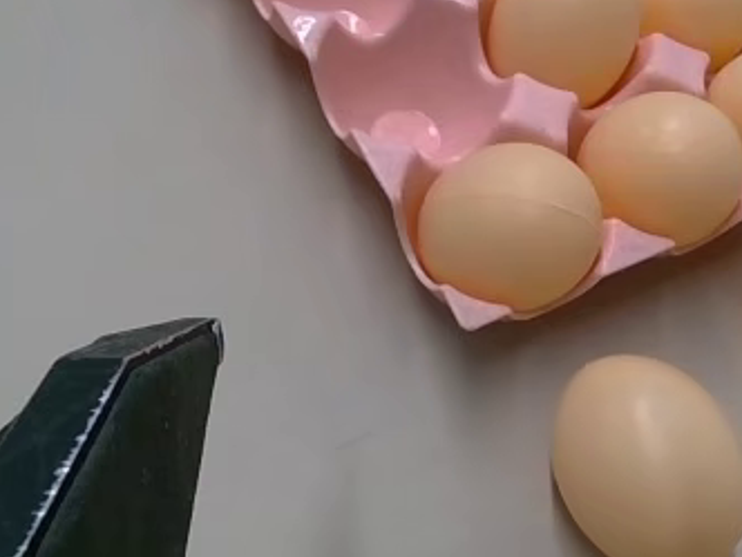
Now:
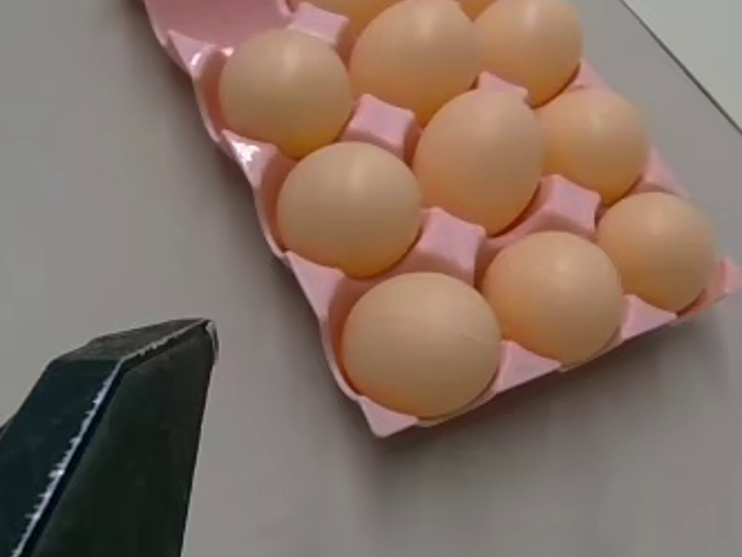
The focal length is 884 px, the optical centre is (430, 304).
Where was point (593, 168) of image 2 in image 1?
[700, 21]
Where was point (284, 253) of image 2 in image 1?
[349, 133]
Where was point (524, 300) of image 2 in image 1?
[627, 170]
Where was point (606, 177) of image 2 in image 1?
[716, 33]
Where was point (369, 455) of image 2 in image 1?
[458, 348]
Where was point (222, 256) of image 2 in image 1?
[283, 150]
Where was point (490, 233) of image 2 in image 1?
[584, 103]
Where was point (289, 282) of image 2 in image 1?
[357, 165]
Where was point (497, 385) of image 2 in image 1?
[601, 269]
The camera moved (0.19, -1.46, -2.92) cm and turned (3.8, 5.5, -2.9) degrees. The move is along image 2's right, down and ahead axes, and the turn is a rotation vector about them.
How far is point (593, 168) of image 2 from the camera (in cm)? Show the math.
Same point in image 1: (700, 21)
Lens distortion: small
With the camera's turn undone = (700, 21) rotated by (-3.8, -5.5, 2.9) degrees = (617, 102)
Parallax in y = 102 - 168 = -66 px
Pixels from centre = 102 - 304 = -202 px
Depth = (focal length * move down - pixels from centre * move ahead) / parallax = (884 * (-1.46) - (-202) * (-2.92)) / (-66) = (-1290.64 - 589.84) / (-66) = -1880.48 / (-66) = 28.5 cm
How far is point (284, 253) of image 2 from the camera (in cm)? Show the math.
Same point in image 1: (349, 133)
Lens distortion: small
With the camera's turn undone = (349, 133) rotated by (-3.8, -5.5, 2.9) degrees = (271, 185)
Parallax in y = 185 - 253 = -68 px
Pixels from centre = 185 - 304 = -119 px
Depth = (focal length * move down - pixels from centre * move ahead) / parallax = (884 * (-1.46) - (-119) * (-2.92)) / (-68) = (-1290.64 - 347.48) / (-68) = -1638.12 / (-68) = 24.1 cm
